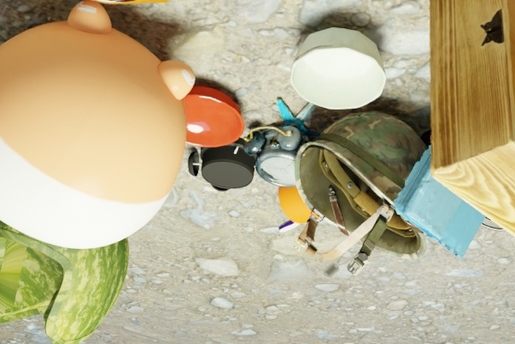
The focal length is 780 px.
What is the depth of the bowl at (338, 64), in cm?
96.1
